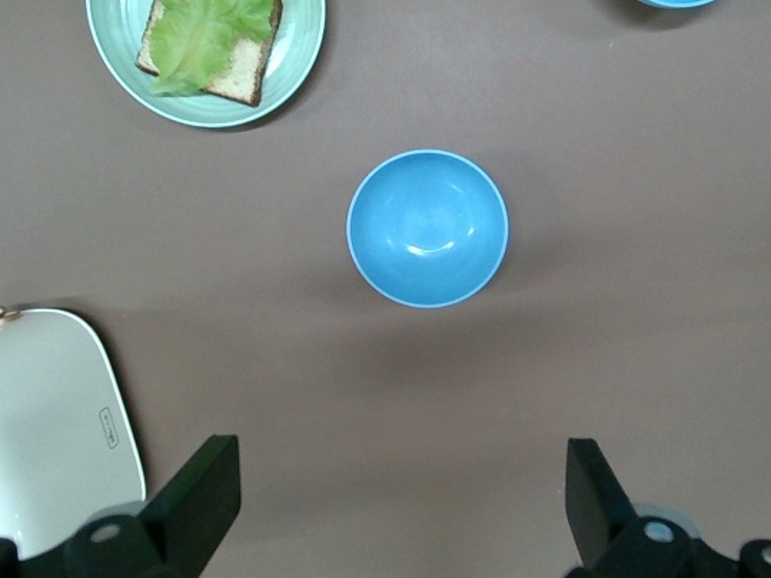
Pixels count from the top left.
the blue bowl at 428,223 width: 5.3 inches
